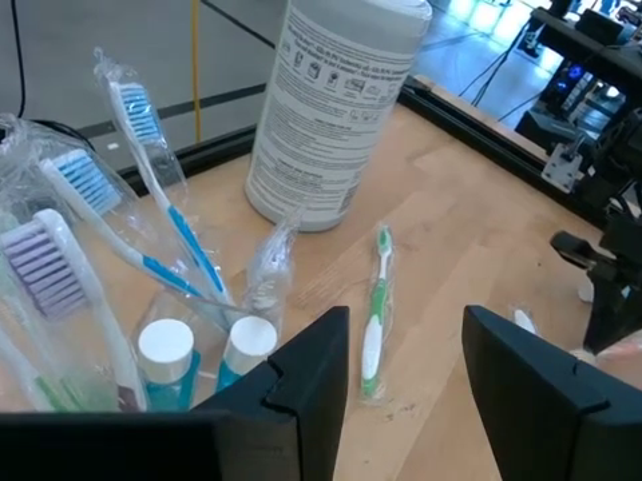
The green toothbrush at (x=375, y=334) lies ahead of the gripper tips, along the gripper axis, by 20.3 centimetres.
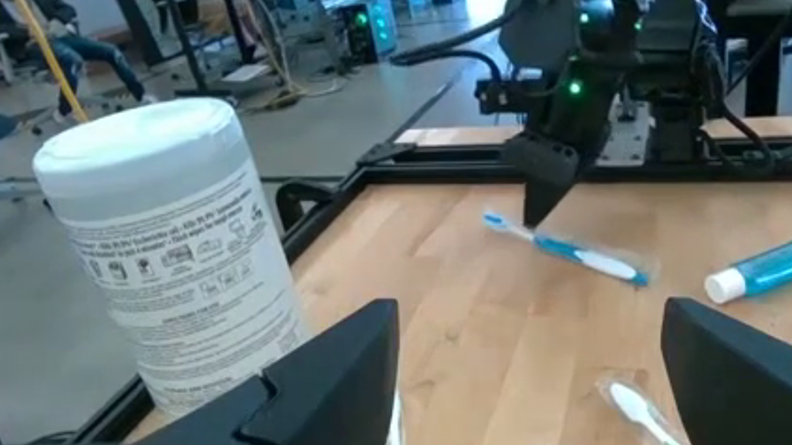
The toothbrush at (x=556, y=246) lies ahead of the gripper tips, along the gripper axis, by 40.8 centimetres.
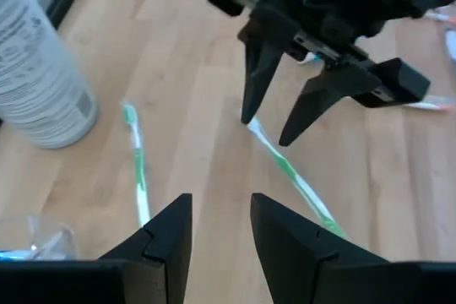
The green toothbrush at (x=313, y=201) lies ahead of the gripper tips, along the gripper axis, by 17.2 centimetres.
